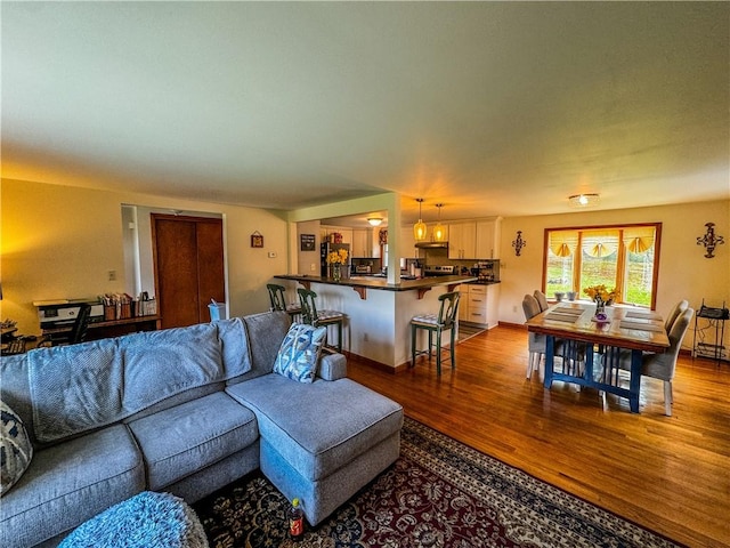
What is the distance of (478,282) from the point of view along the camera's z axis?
595 cm

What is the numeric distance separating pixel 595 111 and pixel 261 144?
1.96m

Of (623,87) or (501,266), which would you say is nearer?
(623,87)

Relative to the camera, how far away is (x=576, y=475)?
6.42ft

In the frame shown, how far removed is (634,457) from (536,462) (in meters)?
0.75

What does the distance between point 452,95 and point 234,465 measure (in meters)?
2.37

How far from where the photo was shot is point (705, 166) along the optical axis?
8.10ft

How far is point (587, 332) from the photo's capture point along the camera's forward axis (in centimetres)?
288

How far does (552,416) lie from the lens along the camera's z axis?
106 inches

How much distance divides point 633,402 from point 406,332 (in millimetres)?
2284

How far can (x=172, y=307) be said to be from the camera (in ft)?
16.1

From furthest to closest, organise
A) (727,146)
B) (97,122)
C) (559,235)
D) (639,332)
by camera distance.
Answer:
(559,235)
(639,332)
(727,146)
(97,122)

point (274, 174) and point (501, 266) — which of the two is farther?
point (501, 266)

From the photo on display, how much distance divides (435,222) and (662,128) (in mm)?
5021

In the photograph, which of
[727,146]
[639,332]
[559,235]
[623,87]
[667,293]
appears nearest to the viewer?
[623,87]

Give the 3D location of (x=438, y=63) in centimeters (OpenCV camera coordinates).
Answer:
(29, -82, 116)

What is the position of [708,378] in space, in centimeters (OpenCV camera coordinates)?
(405, 123, 352)

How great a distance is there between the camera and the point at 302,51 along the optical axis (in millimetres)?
1104

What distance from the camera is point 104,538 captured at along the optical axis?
3.53 ft

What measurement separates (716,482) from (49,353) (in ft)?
13.6

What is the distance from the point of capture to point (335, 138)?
1.93m

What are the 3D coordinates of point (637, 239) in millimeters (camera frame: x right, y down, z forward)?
(4314, -552, 4734)

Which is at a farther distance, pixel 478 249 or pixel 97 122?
pixel 478 249
